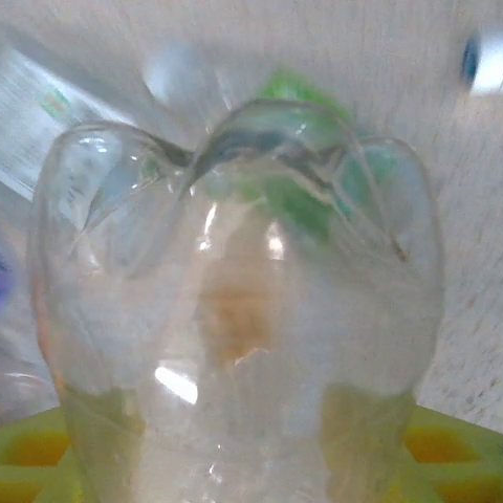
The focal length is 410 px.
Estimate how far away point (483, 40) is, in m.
0.227
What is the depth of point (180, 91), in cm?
21.3
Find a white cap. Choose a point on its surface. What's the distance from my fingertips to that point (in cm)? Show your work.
Where the fingertips would meet: at (229, 408), depth ≈ 9.3 cm
White cap: at (493, 52), depth ≈ 22.4 cm
Forward = object depth - fingertip depth = 22.4 - 9.3 = 13.1 cm
Right of the fingertips ≈ 14.7 cm
Down from the fingertips ≈ -14.6 cm
Straight-line distance = √(forward² + right² + down²) = √(13.1² + 14.7² + (-14.6)²) = 24.5 cm
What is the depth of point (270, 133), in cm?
24.0
